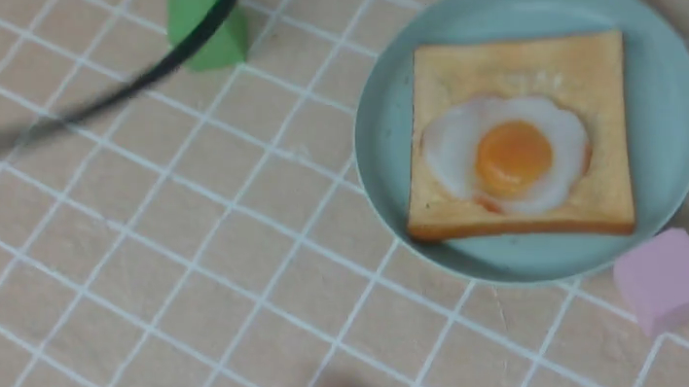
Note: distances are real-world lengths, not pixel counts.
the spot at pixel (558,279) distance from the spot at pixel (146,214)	24.0cm
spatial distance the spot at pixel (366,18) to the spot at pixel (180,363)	23.0cm
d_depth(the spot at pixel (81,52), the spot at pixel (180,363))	10.8cm
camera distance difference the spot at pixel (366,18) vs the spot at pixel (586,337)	11.5cm
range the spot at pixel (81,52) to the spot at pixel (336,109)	17.6cm
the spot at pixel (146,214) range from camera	52.2cm
